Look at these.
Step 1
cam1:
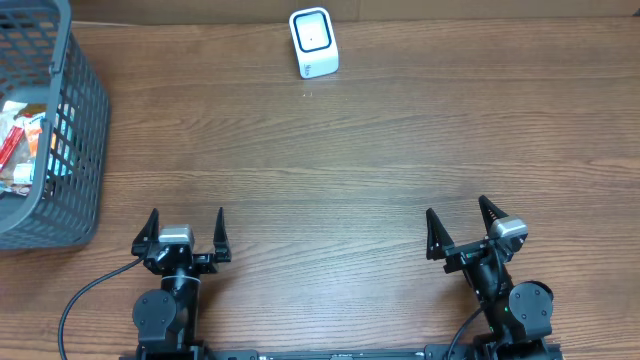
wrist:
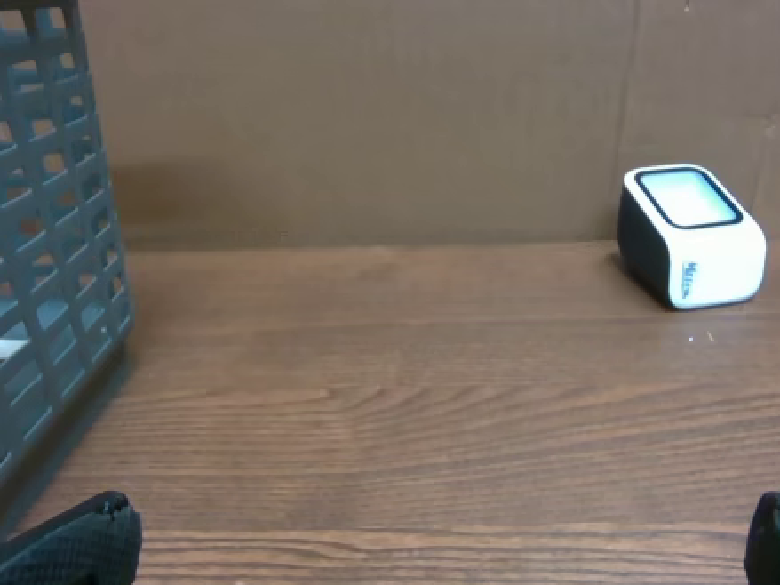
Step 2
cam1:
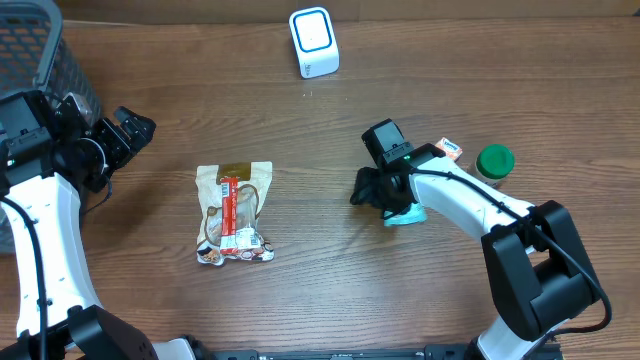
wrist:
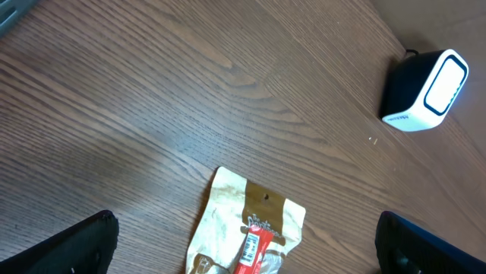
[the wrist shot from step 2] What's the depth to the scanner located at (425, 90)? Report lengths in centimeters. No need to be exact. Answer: 38 cm
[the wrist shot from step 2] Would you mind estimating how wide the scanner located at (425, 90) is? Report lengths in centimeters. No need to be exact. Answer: 11 cm
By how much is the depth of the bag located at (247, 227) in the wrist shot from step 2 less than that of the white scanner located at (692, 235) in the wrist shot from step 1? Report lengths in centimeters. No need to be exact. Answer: 19 cm
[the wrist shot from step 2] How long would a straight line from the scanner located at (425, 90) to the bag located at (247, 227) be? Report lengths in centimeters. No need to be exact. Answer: 34 cm
